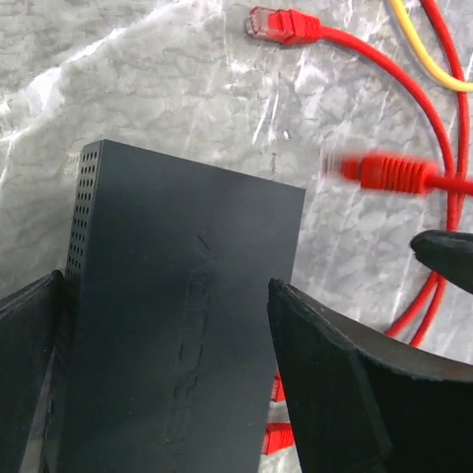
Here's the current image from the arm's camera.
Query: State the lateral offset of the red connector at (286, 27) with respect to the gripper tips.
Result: Right by 0.054m
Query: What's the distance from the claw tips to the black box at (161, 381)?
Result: 0.039m
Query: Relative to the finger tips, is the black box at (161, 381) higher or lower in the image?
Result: Lower
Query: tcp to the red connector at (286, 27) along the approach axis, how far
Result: 0.111m
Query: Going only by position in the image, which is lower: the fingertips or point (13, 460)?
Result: Point (13, 460)
